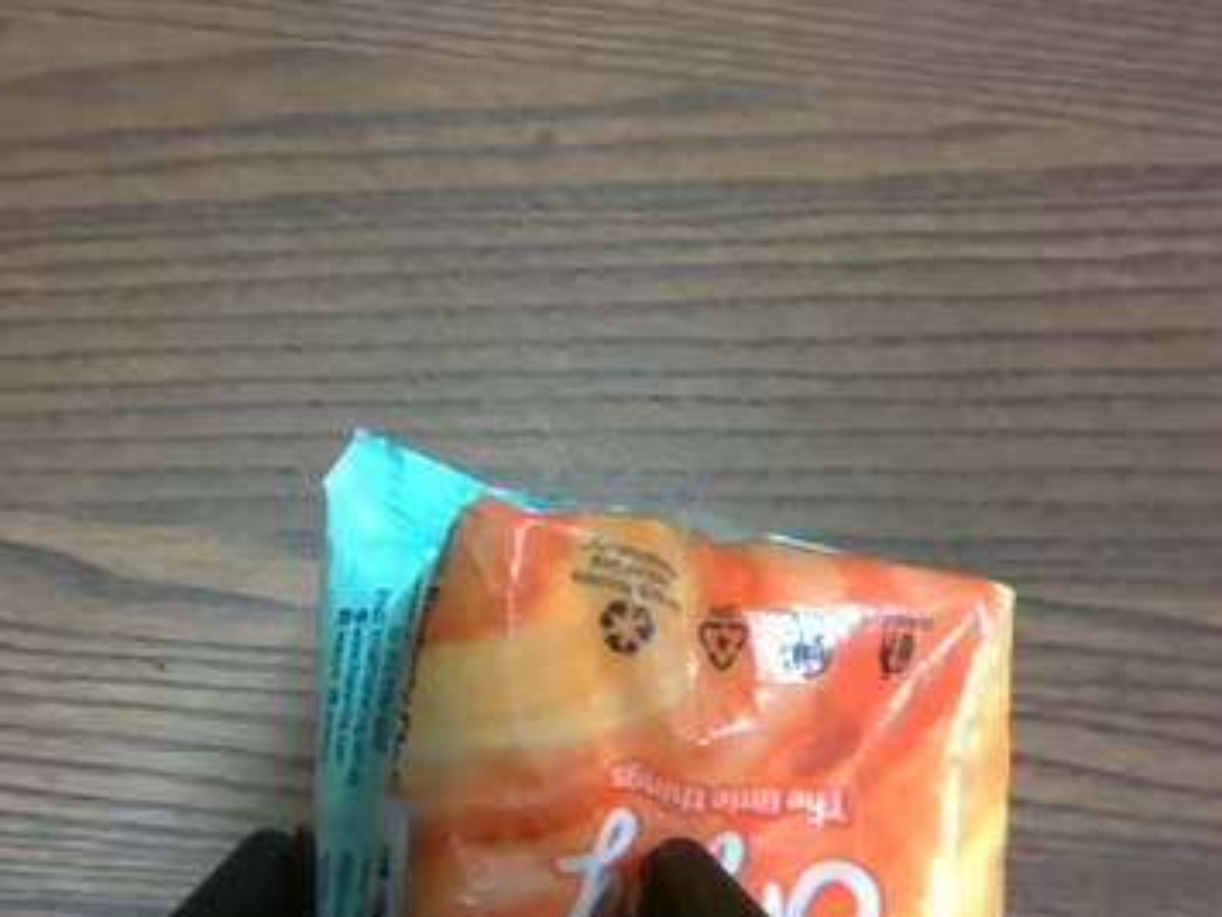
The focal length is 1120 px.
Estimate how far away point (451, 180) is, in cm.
25.8
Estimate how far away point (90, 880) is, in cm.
20.7
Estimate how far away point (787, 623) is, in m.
0.096
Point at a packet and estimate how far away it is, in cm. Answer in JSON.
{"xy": [695, 681], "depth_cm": 9.3}
